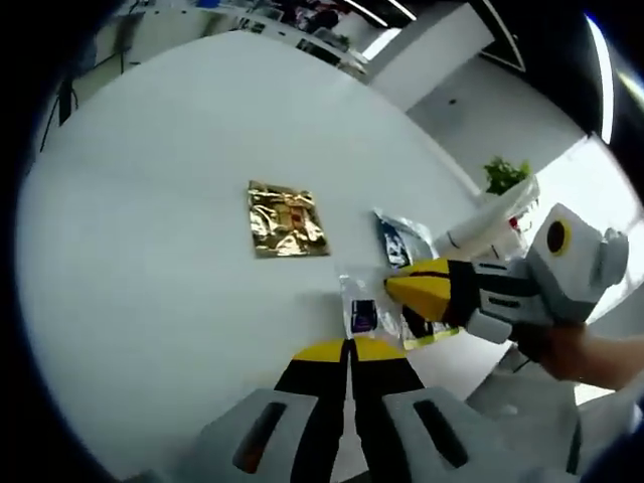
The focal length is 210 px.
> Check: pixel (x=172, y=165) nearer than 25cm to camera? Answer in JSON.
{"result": true}
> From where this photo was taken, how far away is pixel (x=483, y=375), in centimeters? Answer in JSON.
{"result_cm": 23.2}
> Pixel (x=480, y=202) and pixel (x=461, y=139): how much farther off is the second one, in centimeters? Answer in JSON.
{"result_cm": 139.6}
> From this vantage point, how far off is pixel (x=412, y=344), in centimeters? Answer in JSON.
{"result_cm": 17.5}
